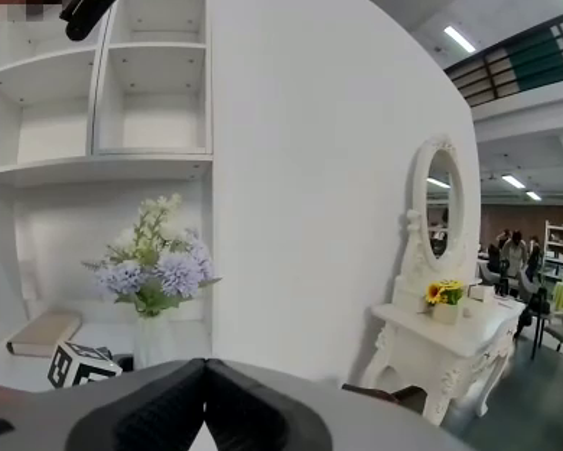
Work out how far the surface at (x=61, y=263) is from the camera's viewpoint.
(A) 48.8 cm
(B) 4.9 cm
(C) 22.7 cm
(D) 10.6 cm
A
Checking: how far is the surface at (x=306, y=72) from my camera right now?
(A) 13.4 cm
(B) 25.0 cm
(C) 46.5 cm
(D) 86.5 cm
D
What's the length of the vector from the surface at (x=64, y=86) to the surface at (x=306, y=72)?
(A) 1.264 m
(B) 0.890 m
B
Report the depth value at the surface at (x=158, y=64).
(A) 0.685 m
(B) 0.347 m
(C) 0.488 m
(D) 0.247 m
C
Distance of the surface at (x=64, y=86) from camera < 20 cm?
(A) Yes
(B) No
B
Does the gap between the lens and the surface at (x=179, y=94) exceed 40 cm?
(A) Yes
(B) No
A
